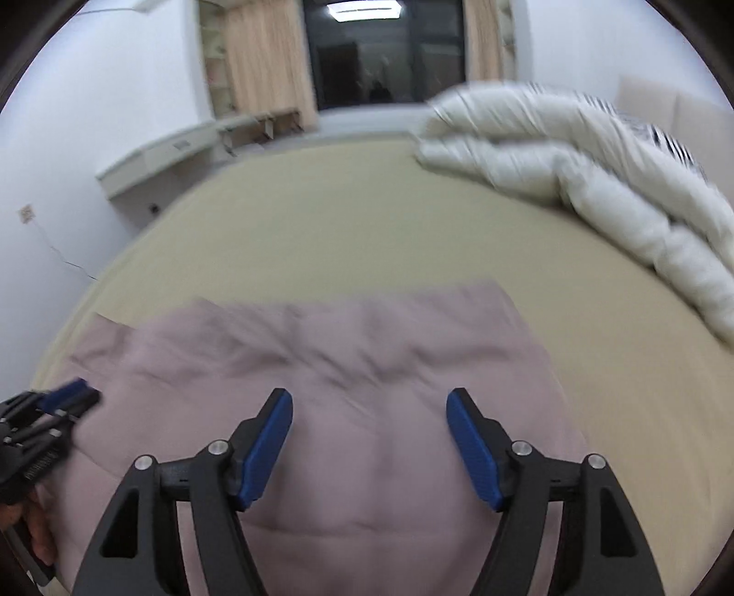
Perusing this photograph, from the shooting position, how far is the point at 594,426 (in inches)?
5.78

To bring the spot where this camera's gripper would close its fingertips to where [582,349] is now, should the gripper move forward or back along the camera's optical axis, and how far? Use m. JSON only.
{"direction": "forward", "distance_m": 0.092}

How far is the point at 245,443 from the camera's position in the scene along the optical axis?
78mm

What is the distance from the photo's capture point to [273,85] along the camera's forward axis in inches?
67.47

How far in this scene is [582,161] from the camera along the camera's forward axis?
0.34 metres

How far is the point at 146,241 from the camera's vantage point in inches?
21.22

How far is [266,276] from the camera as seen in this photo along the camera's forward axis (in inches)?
13.79

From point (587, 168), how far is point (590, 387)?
426 mm

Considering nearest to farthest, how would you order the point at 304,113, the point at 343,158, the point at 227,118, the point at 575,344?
1. the point at 575,344
2. the point at 343,158
3. the point at 227,118
4. the point at 304,113

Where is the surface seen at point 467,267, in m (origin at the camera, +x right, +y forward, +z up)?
(0.123, 0.331, 0.061)

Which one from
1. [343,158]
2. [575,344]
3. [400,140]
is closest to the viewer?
[575,344]

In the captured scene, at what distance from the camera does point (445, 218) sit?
0.43 m

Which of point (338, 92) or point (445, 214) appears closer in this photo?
point (445, 214)

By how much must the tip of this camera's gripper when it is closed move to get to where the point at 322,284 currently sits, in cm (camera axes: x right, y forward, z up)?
(-5.4, 19.6, 7.5)

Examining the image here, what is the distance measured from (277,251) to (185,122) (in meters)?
1.92

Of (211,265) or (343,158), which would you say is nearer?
(211,265)

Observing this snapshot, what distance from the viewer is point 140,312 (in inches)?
12.93

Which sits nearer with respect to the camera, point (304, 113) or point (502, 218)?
point (502, 218)

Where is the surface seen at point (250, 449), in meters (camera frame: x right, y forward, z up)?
(-0.036, 0.075, -0.041)

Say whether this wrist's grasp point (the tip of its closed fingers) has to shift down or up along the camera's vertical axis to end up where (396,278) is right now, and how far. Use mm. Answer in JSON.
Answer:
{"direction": "up", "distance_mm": 80}

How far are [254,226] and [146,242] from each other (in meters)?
0.35

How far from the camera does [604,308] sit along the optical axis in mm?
255

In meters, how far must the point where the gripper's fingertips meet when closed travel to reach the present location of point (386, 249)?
0.28

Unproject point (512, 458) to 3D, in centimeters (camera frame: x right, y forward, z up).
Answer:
(4.3, 6.8, -4.2)

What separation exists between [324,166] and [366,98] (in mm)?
2051

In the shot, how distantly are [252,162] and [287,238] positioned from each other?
80.6 cm

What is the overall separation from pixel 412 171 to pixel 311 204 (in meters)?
0.29
